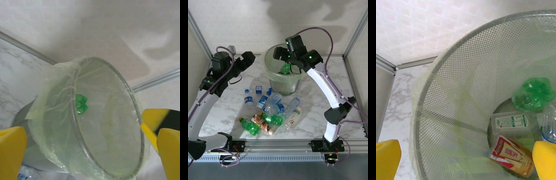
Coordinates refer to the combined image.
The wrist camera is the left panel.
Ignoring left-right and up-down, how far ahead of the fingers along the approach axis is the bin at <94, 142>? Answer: 24.8 cm
